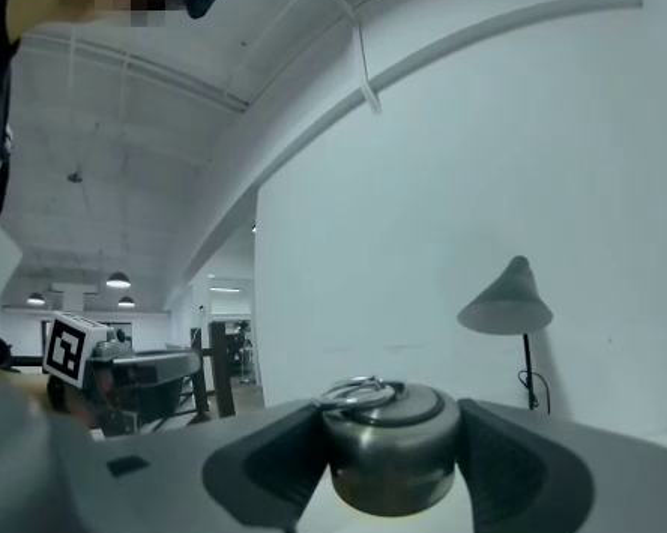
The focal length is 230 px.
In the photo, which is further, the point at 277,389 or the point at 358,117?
the point at 277,389

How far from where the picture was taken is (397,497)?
6.3 cm

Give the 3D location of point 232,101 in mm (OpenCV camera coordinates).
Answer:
(-1140, -1729, 2145)

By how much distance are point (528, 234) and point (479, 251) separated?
0.132 meters

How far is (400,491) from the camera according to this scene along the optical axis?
0.210 ft

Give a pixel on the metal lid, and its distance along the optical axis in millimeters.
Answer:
(386,448), 69 millimeters

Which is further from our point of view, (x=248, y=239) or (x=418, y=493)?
(x=248, y=239)

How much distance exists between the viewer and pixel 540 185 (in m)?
0.411

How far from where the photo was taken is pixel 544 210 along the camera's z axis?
39.8 centimetres

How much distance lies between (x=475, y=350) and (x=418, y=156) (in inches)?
25.50

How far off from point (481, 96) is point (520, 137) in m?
0.224

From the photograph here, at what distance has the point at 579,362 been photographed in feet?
0.941

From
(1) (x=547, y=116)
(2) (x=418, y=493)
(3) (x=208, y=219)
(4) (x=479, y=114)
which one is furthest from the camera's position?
(3) (x=208, y=219)

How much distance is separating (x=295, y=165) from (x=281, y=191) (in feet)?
0.561

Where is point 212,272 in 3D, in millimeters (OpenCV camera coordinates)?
(-2644, 96, 4885)

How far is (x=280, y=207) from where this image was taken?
4.445 feet

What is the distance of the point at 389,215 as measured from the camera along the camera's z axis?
756 mm

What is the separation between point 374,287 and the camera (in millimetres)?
761
